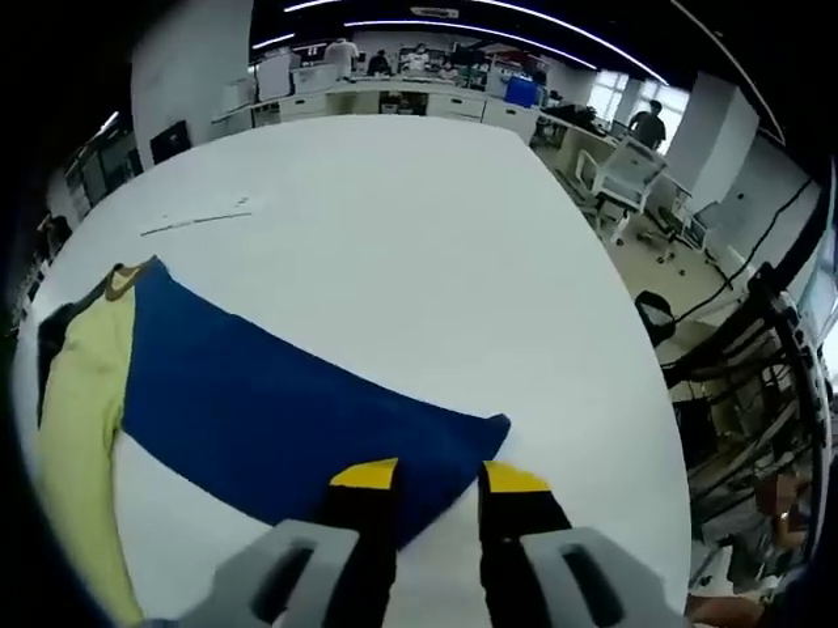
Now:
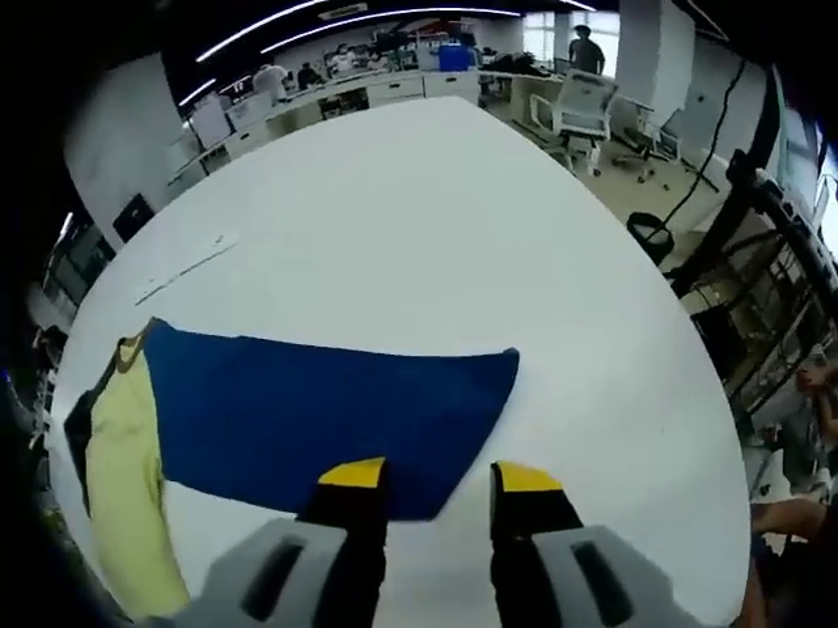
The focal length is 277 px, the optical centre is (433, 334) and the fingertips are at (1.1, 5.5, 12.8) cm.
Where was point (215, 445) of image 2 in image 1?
[180, 416]
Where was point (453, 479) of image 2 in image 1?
[423, 521]
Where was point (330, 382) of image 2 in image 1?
[313, 393]
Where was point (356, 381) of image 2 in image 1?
[340, 399]
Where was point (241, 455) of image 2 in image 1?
[205, 438]
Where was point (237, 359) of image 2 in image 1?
[226, 337]
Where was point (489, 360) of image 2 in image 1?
[475, 421]
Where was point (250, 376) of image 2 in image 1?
[234, 359]
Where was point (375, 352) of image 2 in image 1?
[362, 377]
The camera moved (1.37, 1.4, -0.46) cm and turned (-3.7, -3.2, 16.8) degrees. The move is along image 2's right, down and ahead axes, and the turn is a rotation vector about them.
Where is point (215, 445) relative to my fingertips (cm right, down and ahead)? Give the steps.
In image 1: (180, 416)
Lens distortion: too large to triangulate
Depth by eye ~ 14.1 cm
Right of the camera ~ -15.8 cm
Down from the camera ~ 8.0 cm
Offset = (right, down, depth) - fingertips = (-15.8, 8.0, 14.1) - (1.1, 5.5, 12.8) = (-16.9, 2.5, 1.3) cm
Is that point where the fingertips would close? no
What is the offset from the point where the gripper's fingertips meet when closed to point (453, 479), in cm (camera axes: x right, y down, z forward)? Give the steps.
In image 1: (423, 521)
Lens distortion: too large to triangulate
Depth by eye ~ 13.1 cm
Right of the camera ~ 1.0 cm
Down from the camera ~ 7.6 cm
Offset = (right, down, depth) - fingertips = (1.0, 7.6, 13.1) - (1.1, 5.5, 12.8) = (-0.1, 2.1, 0.3) cm
Is that point where the fingertips would close? no
